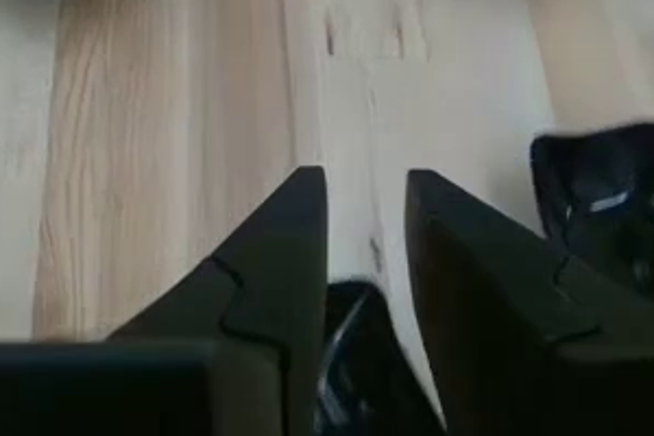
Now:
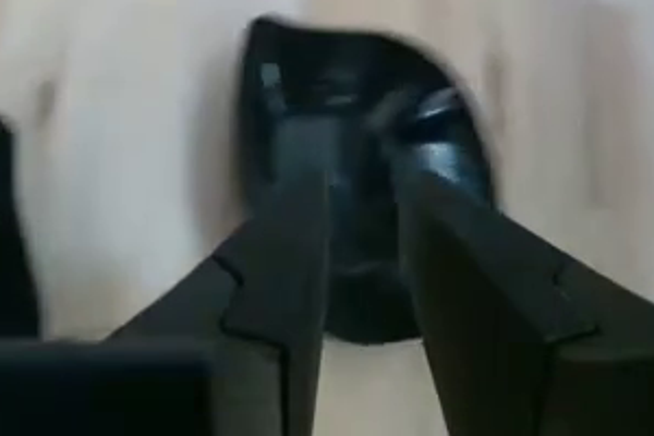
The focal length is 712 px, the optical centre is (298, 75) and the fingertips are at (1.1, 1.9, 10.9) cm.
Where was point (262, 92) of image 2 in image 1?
[558, 202]
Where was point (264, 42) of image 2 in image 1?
[543, 155]
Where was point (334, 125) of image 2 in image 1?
[629, 217]
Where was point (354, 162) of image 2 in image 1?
[646, 245]
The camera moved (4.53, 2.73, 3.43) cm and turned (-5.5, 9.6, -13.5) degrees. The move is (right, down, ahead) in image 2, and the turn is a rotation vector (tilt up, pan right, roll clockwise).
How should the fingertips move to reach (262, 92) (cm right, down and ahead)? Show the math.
Same point in image 1: (558, 202)
Lens distortion: small
With the camera's turn undone = (558, 202) rotated by (5.5, -9.6, 13.5) degrees = (401, 169)
Parallax in x = 401 − 262 = 139 px
Pixels from centre = 401 − 298 = 103 px
Depth = (focal length × move right − pixels from centre × move ahead) ÷ parallax = (712 × 4.53 − 103 × 3.43) ÷ 139 = (3225.36 − 353.29) ÷ 139 = 2872.07 ÷ 139 = 20.7 cm
Right of the camera = (x − centre x) × depth ÷ focal length = (262 − 298) × 20.7 ÷ 712 = -1.0 cm
Down from the camera = (y − centre y) × depth ÷ focal length = (92 − 75) × 20.7 ÷ 712 = 0.5 cm
From the fingertips = (right, down, depth) − fingertips = (-1.0, 0.5, 20.7) − (1.1, 1.9, 10.9) = (-2.1, -1.4, 9.8) cm
Would closing now pinch that exact spot? no
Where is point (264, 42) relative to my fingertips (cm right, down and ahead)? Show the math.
Same point in image 1: (543, 155)
Lens distortion: small
With the camera's turn undone = (543, 155) rotated by (5.5, -9.6, 13.5) degrees = (399, 124)
Parallax in x = 399 − 264 = 135 px
Pixels from centre = 399 − 298 = 101 px
Depth = (focal length × move right − pixels from centre × move ahead) ÷ parallax = (712 × 4.53 − 101 × 3.43) ÷ 135 = (3225.36 − 346.43) ÷ 135 = 2878.93 ÷ 135 = 21.3 cm
Right of the camera = (x − centre x) × depth ÷ focal length = (264 − 298) × 21.3 ÷ 712 = -1.0 cm
Down from the camera = (y − centre y) × depth ÷ focal length = (42 − 75) × 21.3 ÷ 712 = -1.0 cm
From the fingertips = (right, down, depth) − fingertips = (-1.0, -1.0, 21.3) − (1.1, 1.9, 10.9) = (-2.1, -2.9, 10.4) cm
Would closing now pinch that exact spot? no
